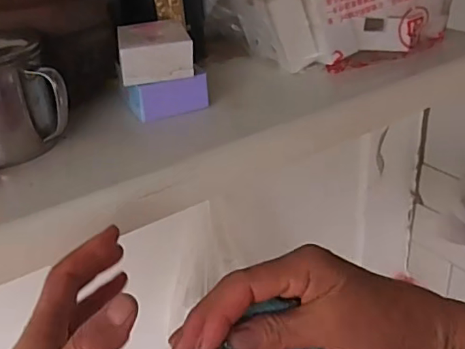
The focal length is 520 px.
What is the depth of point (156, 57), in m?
0.491
